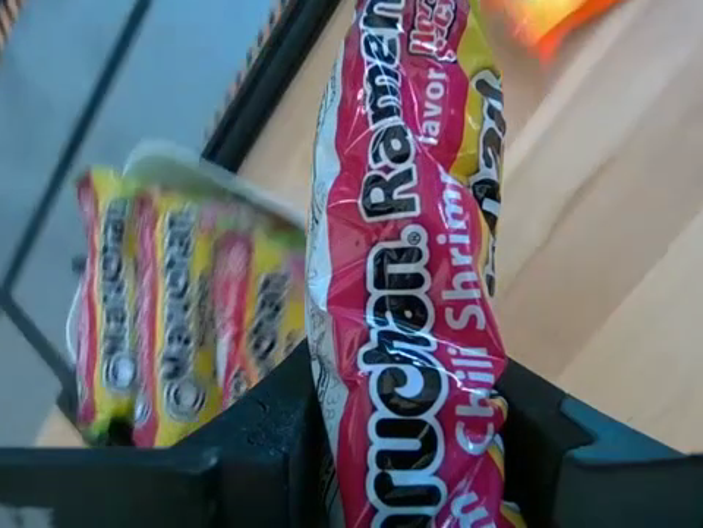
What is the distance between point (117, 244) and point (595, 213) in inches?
9.49

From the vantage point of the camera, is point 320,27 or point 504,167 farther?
point 320,27

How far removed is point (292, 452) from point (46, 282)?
1.810 meters

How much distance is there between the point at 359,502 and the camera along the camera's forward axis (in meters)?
0.063

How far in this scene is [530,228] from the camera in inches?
10.13

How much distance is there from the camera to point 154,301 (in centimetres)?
22.3

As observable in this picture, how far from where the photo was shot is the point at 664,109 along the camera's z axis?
236mm

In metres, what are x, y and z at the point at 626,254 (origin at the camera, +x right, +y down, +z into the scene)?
(0.139, -0.005, 0.240)

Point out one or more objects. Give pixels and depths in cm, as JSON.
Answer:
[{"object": "green-pink packet", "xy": [413, 294], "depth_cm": 7.0}]

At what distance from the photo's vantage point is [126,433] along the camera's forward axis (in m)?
0.235

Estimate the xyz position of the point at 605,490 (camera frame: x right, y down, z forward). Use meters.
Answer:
(0.027, 0.024, 0.050)

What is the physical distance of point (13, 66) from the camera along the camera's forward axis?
1.669 meters

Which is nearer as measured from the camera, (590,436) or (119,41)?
(590,436)

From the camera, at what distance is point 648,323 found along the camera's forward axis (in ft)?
0.772

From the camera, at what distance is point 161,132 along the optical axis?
1404mm

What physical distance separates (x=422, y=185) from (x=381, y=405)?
0.033 meters

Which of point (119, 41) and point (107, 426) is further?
point (119, 41)

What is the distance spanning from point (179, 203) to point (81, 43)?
1.696m
